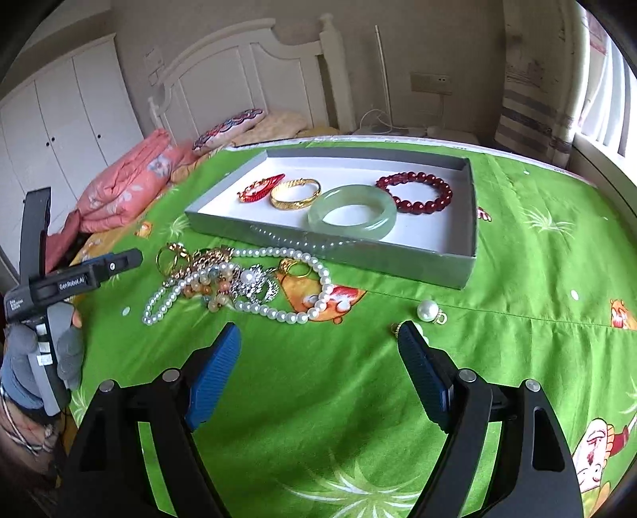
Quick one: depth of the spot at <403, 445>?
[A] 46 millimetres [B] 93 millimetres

[B]

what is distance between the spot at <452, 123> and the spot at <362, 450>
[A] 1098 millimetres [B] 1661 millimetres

[A]

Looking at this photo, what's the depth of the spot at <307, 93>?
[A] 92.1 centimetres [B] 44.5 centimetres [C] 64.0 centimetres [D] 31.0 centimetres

[A]

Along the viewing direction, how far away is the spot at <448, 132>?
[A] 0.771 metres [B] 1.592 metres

[A]

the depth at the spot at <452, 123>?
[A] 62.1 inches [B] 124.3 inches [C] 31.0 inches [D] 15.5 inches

[C]

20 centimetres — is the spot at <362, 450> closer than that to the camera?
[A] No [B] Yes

[B]

